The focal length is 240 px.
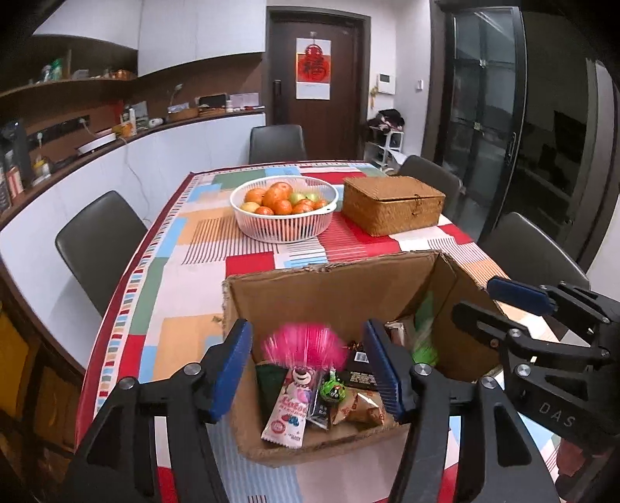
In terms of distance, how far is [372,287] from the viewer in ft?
0.79

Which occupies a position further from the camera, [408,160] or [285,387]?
[408,160]

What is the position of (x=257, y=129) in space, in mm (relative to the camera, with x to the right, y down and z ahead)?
(-338, -918, 1420)

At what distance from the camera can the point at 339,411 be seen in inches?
8.29

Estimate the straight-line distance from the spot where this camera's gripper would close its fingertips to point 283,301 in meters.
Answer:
0.10

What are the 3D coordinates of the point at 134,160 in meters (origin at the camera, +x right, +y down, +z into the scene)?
(-1.096, -0.650, 1.110)

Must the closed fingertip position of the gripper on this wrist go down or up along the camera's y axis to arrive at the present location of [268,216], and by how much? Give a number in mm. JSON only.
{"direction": "up", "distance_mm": 125}

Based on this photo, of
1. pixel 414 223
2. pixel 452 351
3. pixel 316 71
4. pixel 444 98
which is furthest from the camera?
pixel 316 71

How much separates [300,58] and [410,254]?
7.706ft

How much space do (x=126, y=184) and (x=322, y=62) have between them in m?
1.98

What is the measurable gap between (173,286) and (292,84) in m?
2.20

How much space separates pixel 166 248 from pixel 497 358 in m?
0.61

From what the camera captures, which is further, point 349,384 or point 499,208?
point 499,208

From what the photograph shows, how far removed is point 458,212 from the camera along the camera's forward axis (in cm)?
153.5

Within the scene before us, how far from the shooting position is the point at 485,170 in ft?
3.82

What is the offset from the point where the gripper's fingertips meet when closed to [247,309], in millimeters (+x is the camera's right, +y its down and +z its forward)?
(-57, 9, 89)

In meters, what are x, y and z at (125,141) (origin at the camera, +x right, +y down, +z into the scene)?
(-1.089, -0.731, 0.975)

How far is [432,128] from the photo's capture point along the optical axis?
147.8 cm

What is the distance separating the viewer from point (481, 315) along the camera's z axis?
108 mm

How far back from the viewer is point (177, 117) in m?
1.44

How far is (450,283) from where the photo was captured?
0.23m

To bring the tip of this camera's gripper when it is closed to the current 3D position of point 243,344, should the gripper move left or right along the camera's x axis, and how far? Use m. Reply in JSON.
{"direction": "left", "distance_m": 0.029}

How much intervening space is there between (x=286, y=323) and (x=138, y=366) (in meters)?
0.24

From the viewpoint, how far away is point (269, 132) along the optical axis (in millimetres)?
1438

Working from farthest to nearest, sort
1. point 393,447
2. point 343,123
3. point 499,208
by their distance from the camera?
point 343,123 > point 499,208 > point 393,447

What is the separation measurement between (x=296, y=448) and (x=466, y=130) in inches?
75.20

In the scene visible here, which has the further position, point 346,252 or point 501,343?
point 346,252
